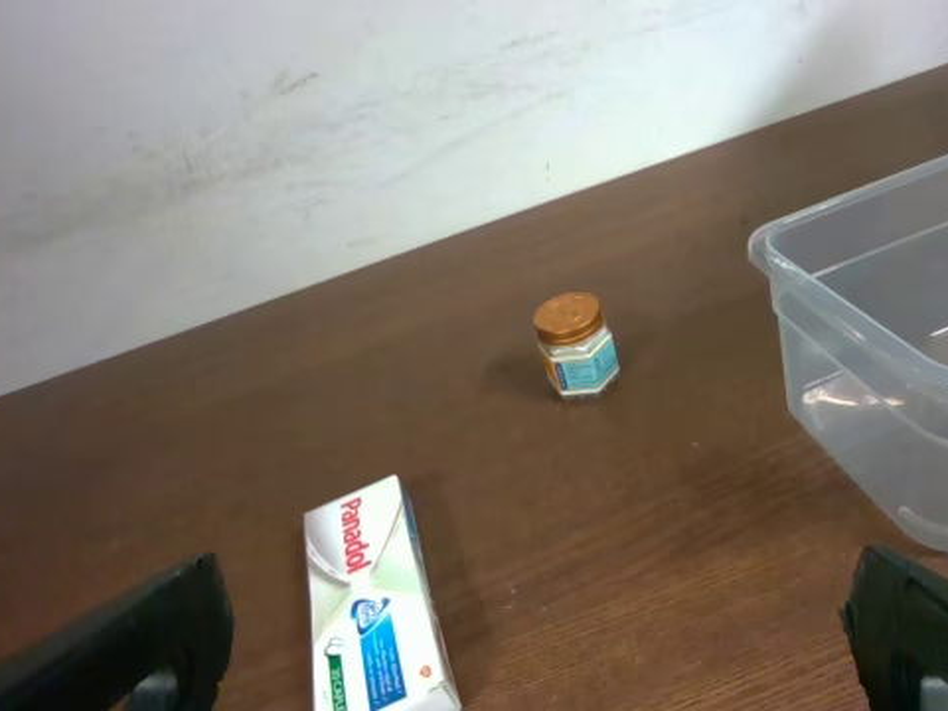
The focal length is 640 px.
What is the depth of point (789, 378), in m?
0.314
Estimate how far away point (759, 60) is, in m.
0.607
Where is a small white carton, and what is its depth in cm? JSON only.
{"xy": [378, 654], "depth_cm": 24.8}
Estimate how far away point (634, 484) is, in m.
0.319
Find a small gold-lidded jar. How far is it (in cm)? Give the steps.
Pixel: (575, 338)
Edges: (561, 295), (591, 393)
Size in pixels = sqrt((591 - 561)^2 + (393 - 295)^2) = 102 px
True size: about 6.1 cm
Distance from the camera = focal length * true size / size in pixels = 640 * 6.1 / 102 = 38.3 cm
